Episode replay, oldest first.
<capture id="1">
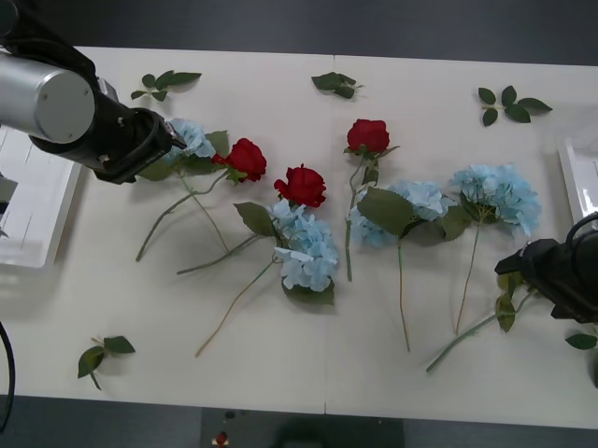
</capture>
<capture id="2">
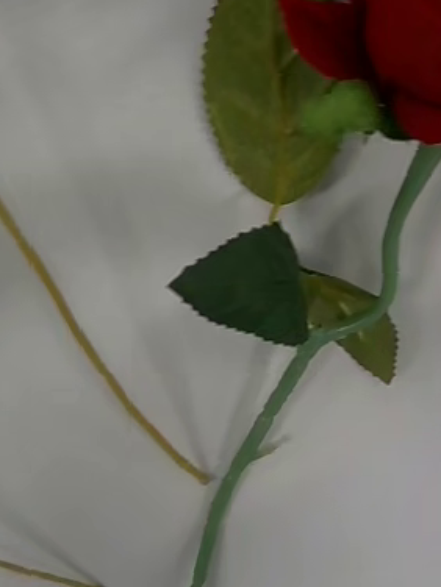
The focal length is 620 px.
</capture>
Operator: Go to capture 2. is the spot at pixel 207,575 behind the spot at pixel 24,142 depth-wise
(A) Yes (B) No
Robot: A
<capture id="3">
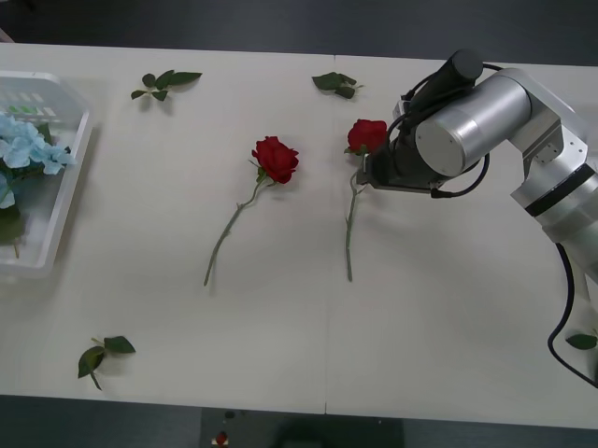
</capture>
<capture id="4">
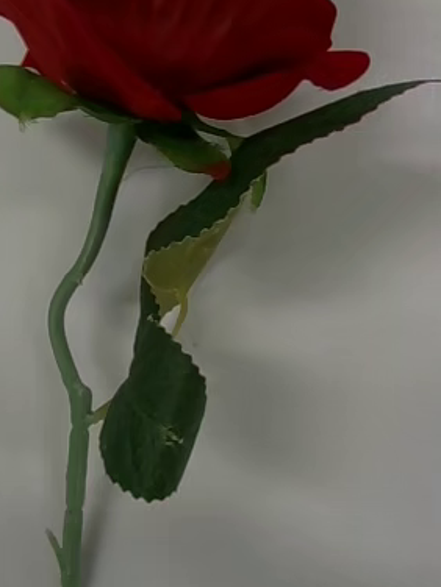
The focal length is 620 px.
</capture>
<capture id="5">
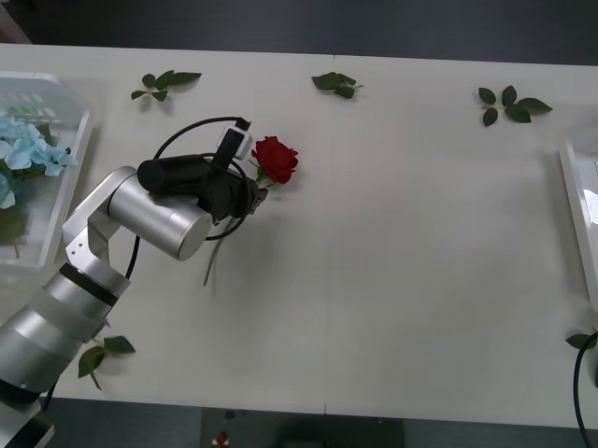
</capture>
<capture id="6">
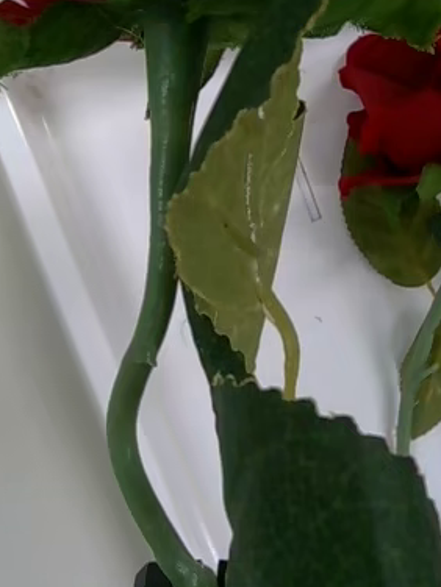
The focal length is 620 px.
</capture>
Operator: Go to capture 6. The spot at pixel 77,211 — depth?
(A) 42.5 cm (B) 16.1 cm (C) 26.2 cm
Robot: C
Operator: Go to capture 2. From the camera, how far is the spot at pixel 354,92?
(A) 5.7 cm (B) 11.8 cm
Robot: B
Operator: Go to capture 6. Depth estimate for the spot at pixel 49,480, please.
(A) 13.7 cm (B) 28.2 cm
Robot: B
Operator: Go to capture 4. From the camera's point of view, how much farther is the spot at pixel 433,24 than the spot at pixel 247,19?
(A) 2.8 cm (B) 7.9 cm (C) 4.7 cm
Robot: C
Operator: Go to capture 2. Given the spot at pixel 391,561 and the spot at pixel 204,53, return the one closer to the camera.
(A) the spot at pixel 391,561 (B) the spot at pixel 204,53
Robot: B
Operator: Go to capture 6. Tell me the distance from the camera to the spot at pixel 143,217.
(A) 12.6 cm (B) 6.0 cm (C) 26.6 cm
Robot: C
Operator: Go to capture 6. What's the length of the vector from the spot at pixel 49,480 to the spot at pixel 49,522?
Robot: 2.0 cm.
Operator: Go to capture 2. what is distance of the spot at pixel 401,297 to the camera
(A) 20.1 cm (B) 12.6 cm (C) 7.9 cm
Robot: A
